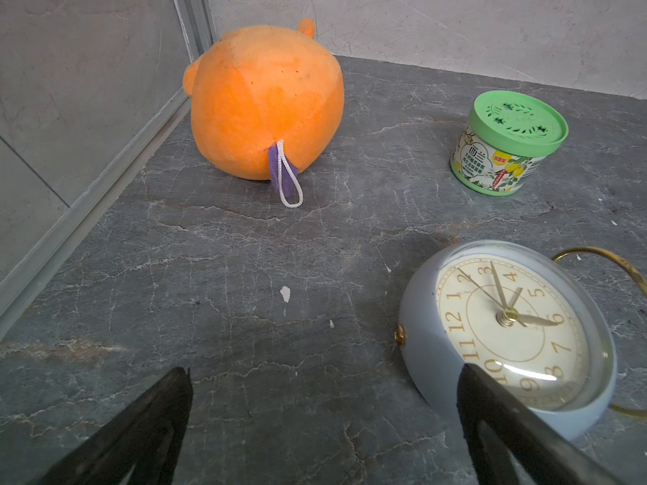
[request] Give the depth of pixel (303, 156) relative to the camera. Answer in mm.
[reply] 178 mm
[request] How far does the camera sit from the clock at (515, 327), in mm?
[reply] 115 mm
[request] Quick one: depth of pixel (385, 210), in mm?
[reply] 211 mm
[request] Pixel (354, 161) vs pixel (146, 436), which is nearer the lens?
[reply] pixel (146, 436)
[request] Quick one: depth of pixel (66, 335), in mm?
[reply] 154 mm
